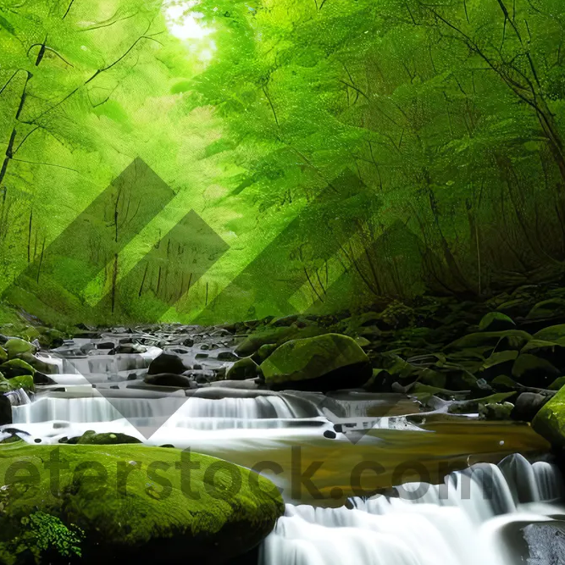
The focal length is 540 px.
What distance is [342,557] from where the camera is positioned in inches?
133

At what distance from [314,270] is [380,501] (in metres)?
12.4

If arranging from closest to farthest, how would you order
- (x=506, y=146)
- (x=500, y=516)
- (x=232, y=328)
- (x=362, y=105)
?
(x=500, y=516)
(x=506, y=146)
(x=362, y=105)
(x=232, y=328)

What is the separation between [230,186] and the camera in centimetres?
1582

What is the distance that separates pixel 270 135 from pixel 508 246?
5988 millimetres

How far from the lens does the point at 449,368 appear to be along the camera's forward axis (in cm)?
859

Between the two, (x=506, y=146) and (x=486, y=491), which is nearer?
(x=486, y=491)

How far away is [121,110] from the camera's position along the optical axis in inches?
443

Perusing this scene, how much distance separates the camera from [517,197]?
1176 cm

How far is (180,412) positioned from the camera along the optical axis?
7464 millimetres

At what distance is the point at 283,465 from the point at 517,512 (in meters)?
1.96

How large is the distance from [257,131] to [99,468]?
7916mm

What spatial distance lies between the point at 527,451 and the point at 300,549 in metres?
2.60

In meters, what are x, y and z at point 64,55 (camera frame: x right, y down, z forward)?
(-3.52, -3.63, 8.72)

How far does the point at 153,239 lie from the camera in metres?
23.2

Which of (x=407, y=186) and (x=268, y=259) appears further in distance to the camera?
(x=268, y=259)

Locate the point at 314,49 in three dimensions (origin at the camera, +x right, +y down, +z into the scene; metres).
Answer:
(0.45, -3.43, 8.35)

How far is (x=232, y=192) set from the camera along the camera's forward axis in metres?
10.7

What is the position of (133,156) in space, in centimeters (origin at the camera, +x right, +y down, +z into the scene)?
(-546, -454, 1969)

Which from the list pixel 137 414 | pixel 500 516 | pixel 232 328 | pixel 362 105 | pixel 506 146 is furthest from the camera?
pixel 232 328

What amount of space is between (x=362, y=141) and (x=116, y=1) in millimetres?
6048

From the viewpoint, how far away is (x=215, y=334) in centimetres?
1969

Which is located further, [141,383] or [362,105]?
[362,105]
